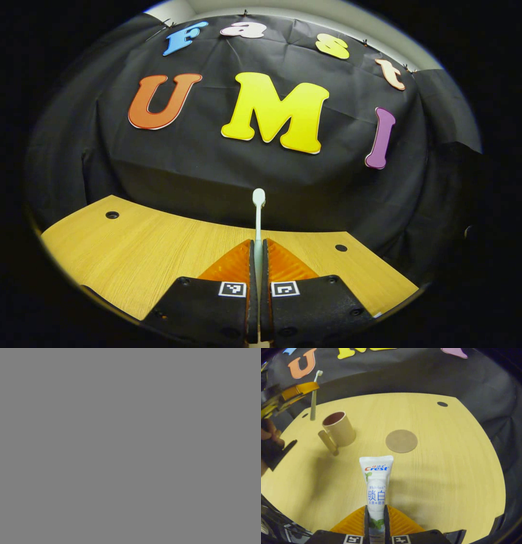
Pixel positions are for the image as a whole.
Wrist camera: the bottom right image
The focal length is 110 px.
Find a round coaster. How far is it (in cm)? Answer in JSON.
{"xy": [402, 441], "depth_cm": 29.8}
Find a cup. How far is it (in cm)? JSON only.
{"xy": [338, 428], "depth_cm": 26.2}
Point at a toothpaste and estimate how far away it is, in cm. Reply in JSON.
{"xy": [376, 478], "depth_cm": 12.7}
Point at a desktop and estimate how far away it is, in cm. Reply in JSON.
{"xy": [450, 467], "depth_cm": 22.9}
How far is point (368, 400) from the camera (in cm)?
48.7
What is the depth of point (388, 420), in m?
0.363
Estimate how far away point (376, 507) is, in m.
0.111
